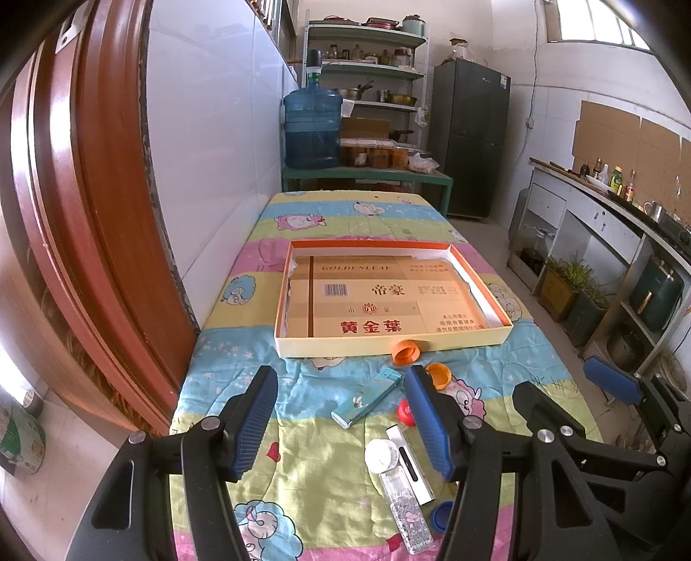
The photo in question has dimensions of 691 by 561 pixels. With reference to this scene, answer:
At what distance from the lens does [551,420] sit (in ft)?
0.287

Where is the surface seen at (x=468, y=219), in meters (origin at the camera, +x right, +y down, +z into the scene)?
(1.163, -0.752, 2.156)

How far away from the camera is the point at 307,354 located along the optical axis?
11.26 inches

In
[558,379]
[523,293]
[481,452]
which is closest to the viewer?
[481,452]

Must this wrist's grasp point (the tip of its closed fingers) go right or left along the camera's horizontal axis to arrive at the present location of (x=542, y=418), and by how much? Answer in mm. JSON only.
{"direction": "right", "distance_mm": 99}

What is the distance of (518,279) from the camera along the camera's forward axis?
141.2 centimetres

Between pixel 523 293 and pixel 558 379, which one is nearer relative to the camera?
pixel 558 379

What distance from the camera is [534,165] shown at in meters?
1.060

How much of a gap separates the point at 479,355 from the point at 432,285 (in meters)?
0.143

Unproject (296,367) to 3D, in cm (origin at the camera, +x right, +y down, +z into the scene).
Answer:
(-4.9, 7.0, 27.6)

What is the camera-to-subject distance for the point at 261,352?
0.964 ft

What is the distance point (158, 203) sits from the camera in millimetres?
209

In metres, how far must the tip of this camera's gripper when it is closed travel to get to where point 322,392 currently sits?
0.139

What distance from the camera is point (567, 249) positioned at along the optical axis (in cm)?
106.7

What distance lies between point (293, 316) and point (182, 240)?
172mm

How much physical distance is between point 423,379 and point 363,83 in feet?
8.349

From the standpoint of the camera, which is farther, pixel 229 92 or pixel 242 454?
pixel 229 92

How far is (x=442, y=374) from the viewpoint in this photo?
0.267m

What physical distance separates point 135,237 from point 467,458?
27.5 cm

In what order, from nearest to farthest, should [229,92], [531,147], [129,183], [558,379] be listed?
[129,183]
[558,379]
[229,92]
[531,147]

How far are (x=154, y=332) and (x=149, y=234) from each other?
0.100 metres

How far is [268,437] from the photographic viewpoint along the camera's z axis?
21.5 cm

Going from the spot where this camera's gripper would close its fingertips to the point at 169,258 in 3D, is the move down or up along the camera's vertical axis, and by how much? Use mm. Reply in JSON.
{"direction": "up", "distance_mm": 82}

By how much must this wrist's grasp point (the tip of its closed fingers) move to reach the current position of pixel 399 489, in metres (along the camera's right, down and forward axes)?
(0.046, 0.115, 0.038)

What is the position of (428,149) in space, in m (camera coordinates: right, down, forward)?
(0.758, -1.331, 1.946)

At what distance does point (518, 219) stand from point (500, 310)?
1.703 metres
